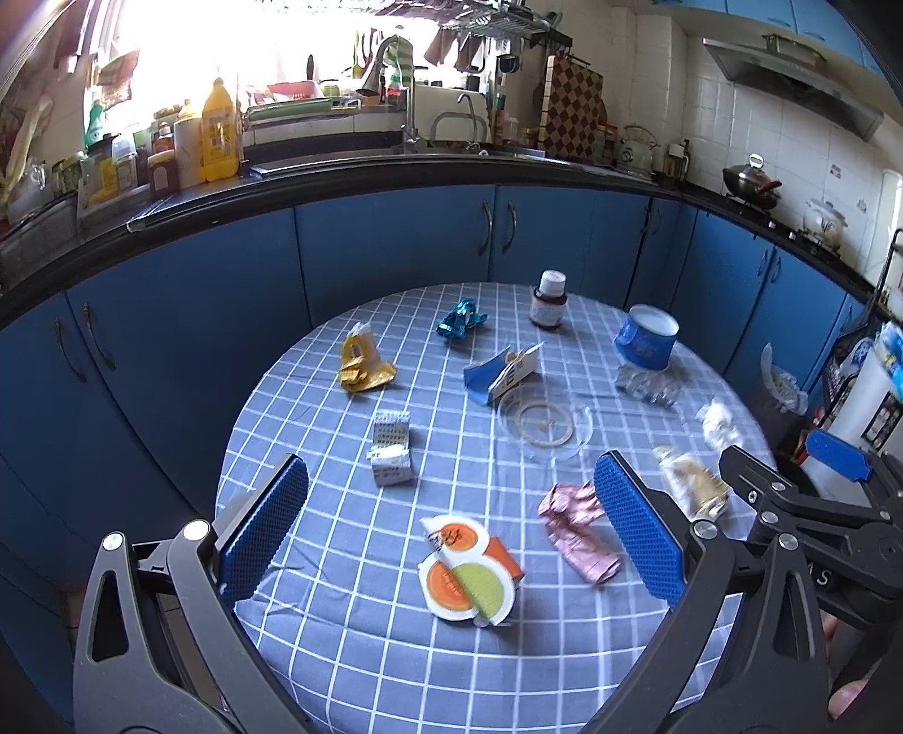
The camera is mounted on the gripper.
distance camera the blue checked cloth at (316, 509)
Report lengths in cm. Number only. 23.1
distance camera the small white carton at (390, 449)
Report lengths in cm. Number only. 26.5
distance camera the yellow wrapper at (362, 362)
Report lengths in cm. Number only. 34.8
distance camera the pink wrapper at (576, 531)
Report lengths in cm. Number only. 21.8
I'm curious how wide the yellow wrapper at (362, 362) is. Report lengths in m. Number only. 0.050
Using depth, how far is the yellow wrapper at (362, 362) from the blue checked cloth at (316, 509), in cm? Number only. 16.1
